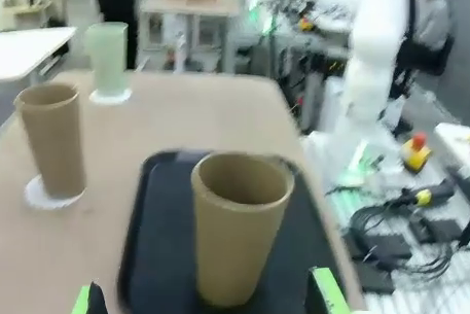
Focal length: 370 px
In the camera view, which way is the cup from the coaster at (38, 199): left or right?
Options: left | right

right

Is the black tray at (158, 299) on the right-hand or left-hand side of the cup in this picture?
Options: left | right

left

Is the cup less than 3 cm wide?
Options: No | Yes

No

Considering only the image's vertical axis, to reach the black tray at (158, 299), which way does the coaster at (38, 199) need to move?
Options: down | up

down

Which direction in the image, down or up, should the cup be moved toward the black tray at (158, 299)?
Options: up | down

down

